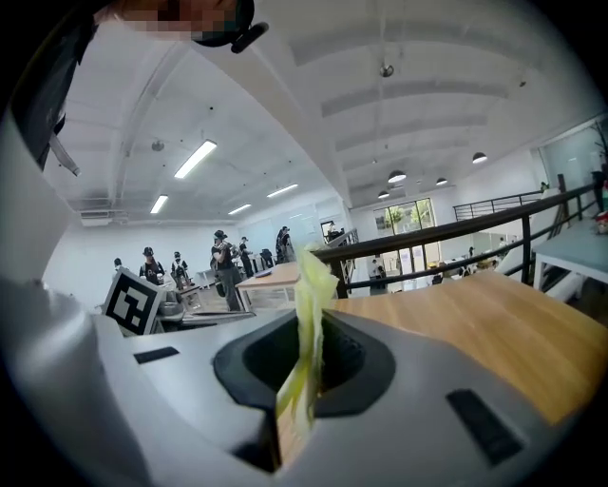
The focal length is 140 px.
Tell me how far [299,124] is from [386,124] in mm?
3260

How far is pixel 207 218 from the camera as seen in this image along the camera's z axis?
5022mm

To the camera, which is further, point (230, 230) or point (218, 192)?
point (230, 230)

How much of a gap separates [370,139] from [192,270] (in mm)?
7215

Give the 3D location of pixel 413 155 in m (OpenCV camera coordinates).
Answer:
(3.845, -3.202, 4.205)

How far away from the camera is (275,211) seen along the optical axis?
18.777 ft

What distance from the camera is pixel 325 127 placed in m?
2.859

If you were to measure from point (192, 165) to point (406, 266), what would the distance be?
26.290 ft

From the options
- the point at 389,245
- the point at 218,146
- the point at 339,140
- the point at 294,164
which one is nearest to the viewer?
the point at 389,245

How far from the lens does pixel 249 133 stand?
2.583 metres

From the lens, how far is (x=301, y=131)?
1.253 m

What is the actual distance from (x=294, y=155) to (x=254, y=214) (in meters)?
3.112

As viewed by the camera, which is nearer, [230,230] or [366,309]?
[366,309]

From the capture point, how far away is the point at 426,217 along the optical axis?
519.7 cm

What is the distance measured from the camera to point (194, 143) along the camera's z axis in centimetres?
220.1

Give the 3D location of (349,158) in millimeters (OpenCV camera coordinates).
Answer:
(1260, -2709, 4229)

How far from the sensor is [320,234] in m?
5.406

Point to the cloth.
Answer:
[311, 313]
